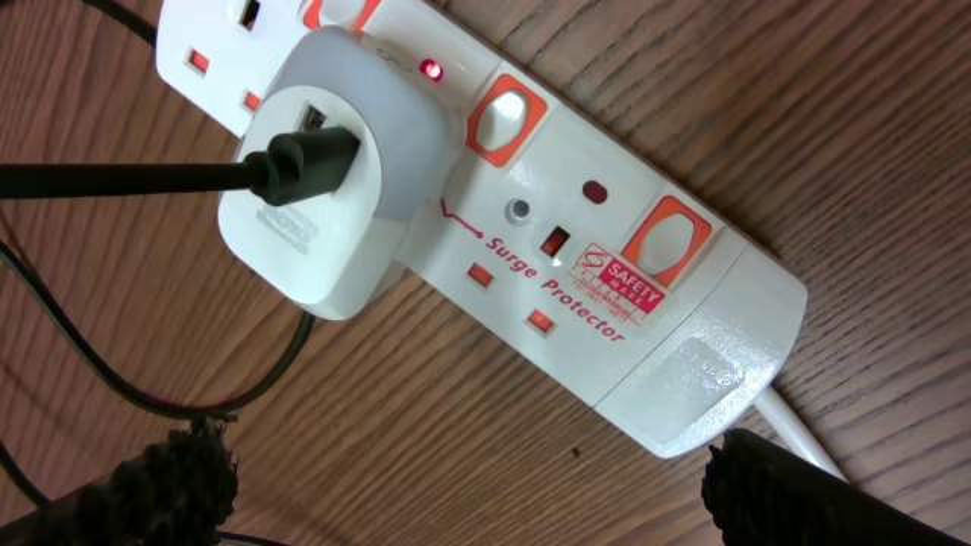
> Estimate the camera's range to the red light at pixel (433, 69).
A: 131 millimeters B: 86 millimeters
A
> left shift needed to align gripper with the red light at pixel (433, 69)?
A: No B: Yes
B
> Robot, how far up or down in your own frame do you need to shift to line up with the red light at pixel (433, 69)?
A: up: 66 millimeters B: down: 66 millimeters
A
